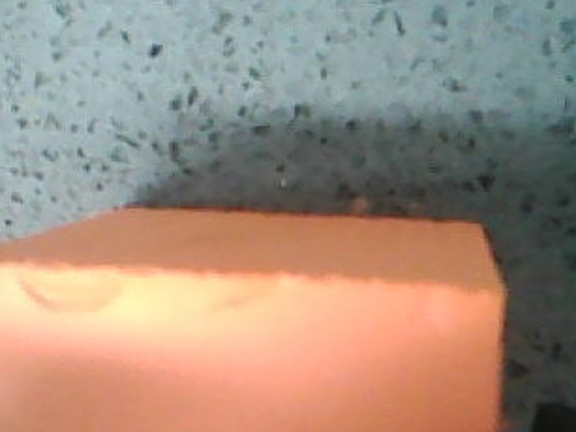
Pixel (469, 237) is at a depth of 13 centimetres.
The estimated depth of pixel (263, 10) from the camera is 15 centimetres.
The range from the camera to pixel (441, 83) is 15 centimetres.
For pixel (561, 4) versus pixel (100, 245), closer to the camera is pixel (100, 245).
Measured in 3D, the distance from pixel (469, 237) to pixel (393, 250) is 2 centimetres.
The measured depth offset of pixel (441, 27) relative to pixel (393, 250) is 3 centimetres.
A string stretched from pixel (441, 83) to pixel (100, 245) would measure 6 centimetres.
